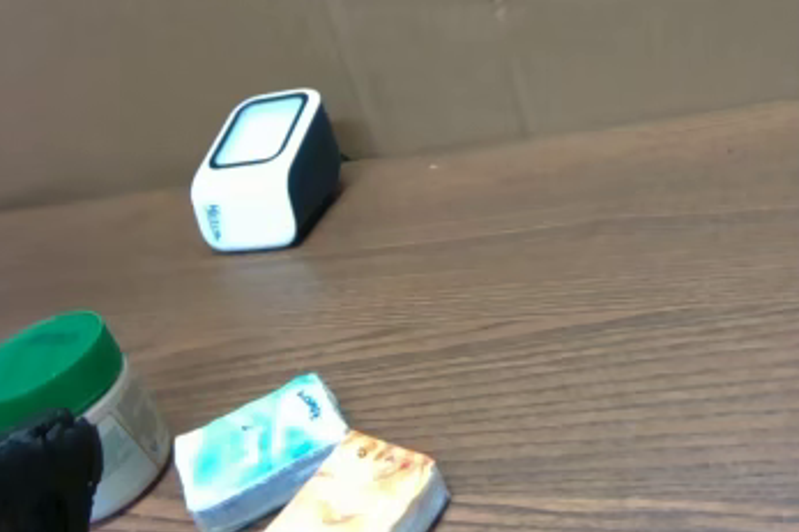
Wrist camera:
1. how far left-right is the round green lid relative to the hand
It's 19.9 cm to the left.
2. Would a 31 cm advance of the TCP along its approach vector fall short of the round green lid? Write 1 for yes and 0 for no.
0
